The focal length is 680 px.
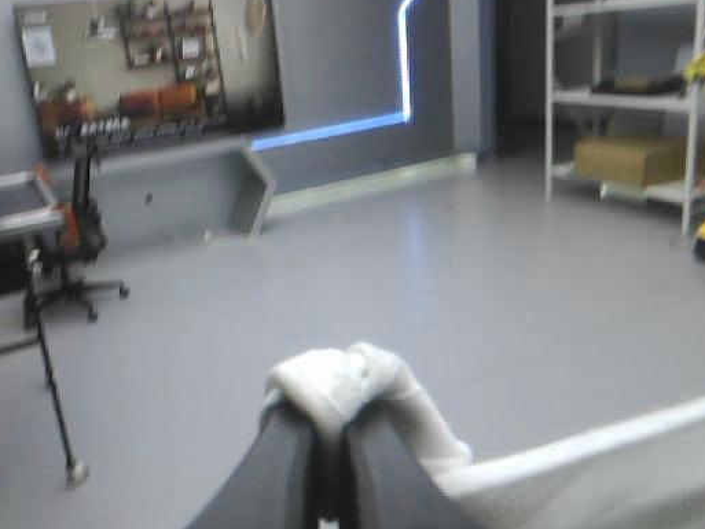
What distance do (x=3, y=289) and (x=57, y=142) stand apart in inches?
106.19

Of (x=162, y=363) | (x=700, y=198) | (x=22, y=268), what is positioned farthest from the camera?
(x=700, y=198)

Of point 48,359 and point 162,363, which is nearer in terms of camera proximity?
point 48,359

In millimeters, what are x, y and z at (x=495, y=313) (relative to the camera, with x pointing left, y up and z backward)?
(-702, -244, -3387)

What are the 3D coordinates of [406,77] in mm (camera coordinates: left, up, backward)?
(-475, 1668, -6066)

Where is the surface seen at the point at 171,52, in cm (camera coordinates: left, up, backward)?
(133.5, 156.1, -495.2)

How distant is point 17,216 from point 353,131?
3.930 meters

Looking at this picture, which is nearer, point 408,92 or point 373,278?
point 373,278

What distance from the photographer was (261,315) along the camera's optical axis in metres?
3.685

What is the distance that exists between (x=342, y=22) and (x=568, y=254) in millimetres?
2861

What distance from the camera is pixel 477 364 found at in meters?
2.915

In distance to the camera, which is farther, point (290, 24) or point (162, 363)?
point (290, 24)

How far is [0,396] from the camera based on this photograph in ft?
10.401

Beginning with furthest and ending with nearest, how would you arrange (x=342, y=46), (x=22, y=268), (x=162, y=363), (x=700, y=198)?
(x=342, y=46) → (x=700, y=198) → (x=162, y=363) → (x=22, y=268)

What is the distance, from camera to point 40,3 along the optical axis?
447.8 cm

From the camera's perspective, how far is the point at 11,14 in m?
4.484

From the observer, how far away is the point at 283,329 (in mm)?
3479

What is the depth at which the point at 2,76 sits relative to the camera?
14.856 feet

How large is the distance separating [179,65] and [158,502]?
359.0 cm

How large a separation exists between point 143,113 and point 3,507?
127.64 inches

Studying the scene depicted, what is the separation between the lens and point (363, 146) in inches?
235.55

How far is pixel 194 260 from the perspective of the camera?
474.7cm

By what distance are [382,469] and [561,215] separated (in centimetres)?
496.1
